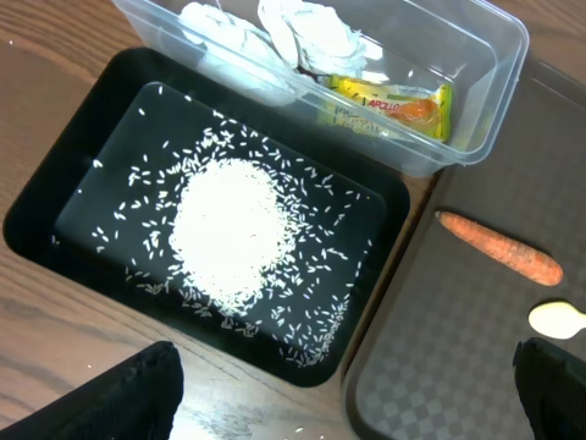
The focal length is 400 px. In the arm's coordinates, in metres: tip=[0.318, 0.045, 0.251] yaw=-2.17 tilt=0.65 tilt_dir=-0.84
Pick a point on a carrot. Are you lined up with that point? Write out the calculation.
Carrot: at (531, 263)
Going straight down, the gripper lands at: (291, 307)
Offset right in the image ≈ 0.226 m
Offset up in the image ≈ 0.042 m
Image right, in the arm's axes = (cos(yaw), sin(yaw)) = (cos(-2.17), sin(-2.17)) = (-0.564, -0.826)
Image up, in the arm's axes = (-sin(yaw), cos(yaw)) = (0.826, -0.564)
Move = offset right × image right + offset up × image up = 0.226 × (-0.564, -0.826) + 0.042 × (0.826, -0.564) = (-0.093, -0.210) m
Goal = tip + move = (0.318, 0.045) + (-0.093, -0.210) = (0.225, -0.165) m
Length of the move = √((-0.093)² + (-0.210)²) = 0.230 m
Lined up (within 0.02 m)? 0.230 ≥ 0.02, so no
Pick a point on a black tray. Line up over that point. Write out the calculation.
Black tray: at (149, 93)
Going straight down, the gripper lands at: (291, 307)
Offset right in the image ≈ -0.132 m
Offset up in the image ≈ 0.188 m
Image right, in the arm's axes = (cos(yaw), sin(yaw)) = (cos(-2.17), sin(-2.17)) = (-0.564, -0.826)
Image up, in the arm's axes = (-sin(yaw), cos(yaw)) = (0.826, -0.564)
Move = offset right × image right + offset up × image up = -0.132 × (-0.564, -0.826) + 0.188 × (0.826, -0.564) = (0.230, 0.003) m
Goal = tip + move = (0.318, 0.045) + (0.230, 0.003) = (0.548, 0.048) m
Length of the move = √(0.230² + 0.003²) = 0.230 m
Already lined up (within 0.02 m)? 0.230 ≥ 0.02, so no
